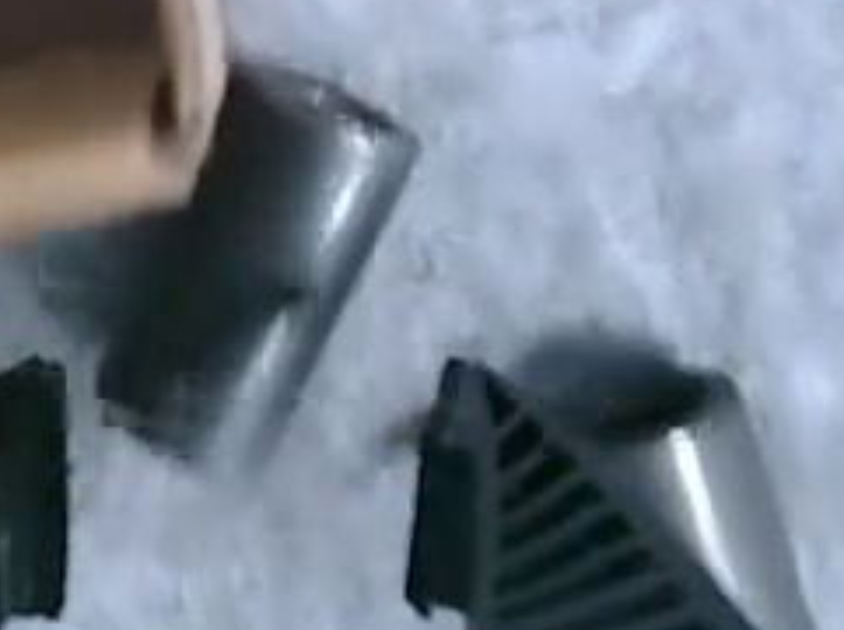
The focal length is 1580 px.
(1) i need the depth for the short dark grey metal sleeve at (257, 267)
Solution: 13.5 cm.
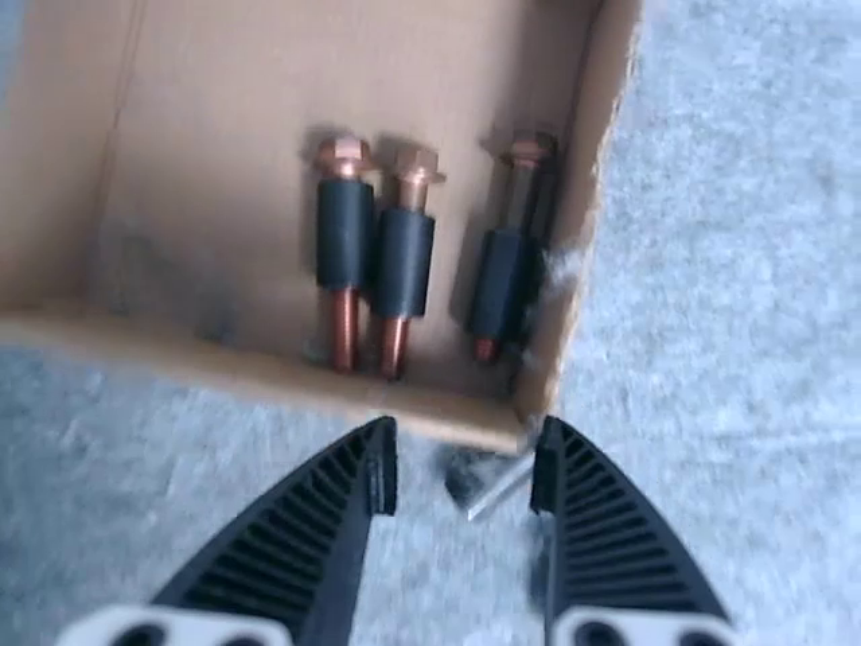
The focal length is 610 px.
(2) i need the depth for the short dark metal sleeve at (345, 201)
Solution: 19.0 cm.
